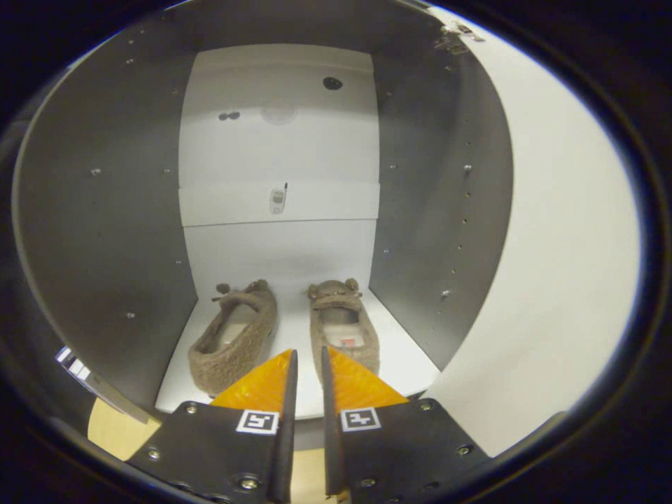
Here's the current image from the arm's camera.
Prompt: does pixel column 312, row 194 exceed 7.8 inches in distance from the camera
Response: yes

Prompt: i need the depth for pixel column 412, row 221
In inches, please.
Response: approx. 12.6 inches

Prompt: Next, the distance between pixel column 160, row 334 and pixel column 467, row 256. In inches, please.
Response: approx. 14.8 inches

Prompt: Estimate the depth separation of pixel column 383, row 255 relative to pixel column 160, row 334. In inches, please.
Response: approx. 8.0 inches

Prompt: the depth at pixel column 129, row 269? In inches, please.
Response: approx. 6.2 inches

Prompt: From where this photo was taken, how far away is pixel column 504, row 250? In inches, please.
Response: approx. 6.1 inches

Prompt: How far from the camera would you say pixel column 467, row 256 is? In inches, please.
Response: approx. 8.8 inches

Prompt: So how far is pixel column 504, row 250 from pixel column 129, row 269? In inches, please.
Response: approx. 13.7 inches

